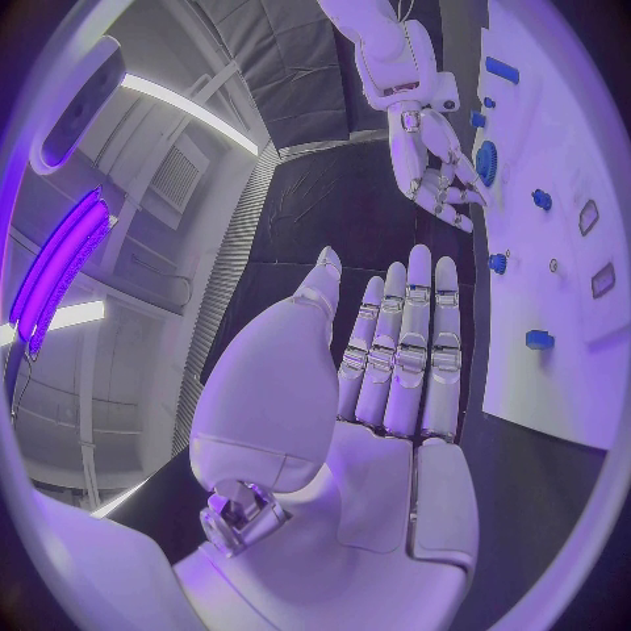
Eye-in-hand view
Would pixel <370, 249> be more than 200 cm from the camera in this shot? no
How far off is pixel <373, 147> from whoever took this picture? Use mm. 924 mm
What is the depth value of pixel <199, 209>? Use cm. 168.6 cm
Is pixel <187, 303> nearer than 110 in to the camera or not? yes
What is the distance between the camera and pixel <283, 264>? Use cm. 98.5 cm
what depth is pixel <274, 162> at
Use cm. 133.5 cm
